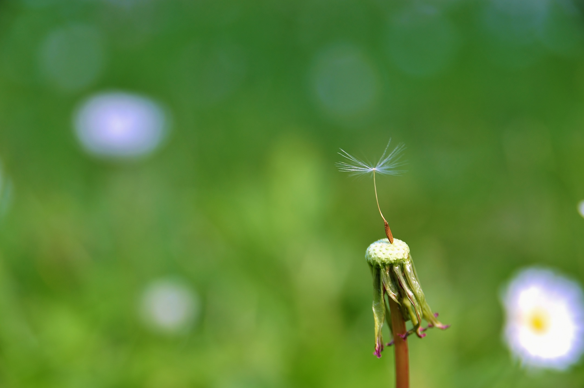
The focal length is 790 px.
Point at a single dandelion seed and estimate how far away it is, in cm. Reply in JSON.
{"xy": [379, 167], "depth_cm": 11.8}
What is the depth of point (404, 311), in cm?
9.9
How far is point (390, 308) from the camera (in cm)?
9.9
